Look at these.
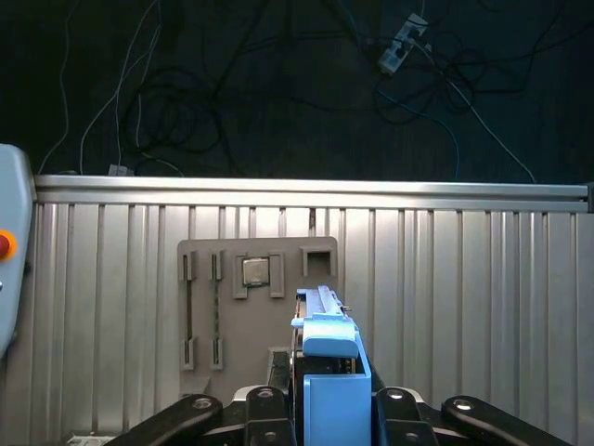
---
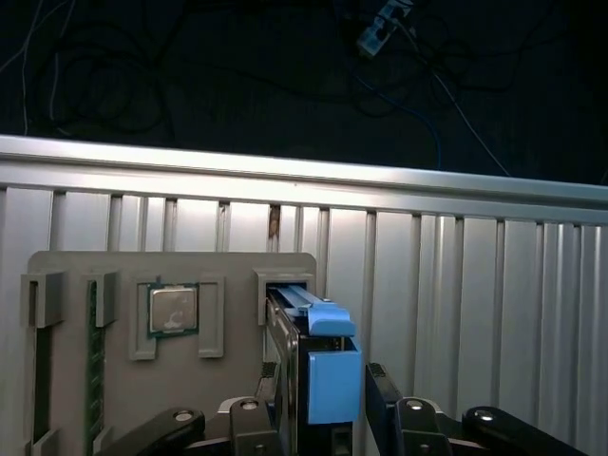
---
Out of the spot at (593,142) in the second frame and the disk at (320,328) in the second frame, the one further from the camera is the spot at (593,142) in the second frame.
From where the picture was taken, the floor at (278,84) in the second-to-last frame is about 1.324 m away.
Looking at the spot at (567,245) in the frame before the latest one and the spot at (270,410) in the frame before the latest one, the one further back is the spot at (567,245) in the frame before the latest one.
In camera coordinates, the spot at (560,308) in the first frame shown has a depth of 0.495 m.
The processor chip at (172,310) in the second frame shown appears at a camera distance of 0.269 m.
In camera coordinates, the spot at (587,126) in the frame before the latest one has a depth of 1.339 m.
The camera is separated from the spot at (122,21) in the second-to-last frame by 1.331 m.
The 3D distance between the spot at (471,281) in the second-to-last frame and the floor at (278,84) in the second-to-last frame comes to 1.063 m.
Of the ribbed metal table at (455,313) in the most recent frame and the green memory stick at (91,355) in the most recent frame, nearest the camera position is the green memory stick.
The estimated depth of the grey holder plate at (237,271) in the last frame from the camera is 0.287 m.
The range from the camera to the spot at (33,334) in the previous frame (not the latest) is 0.475 m.
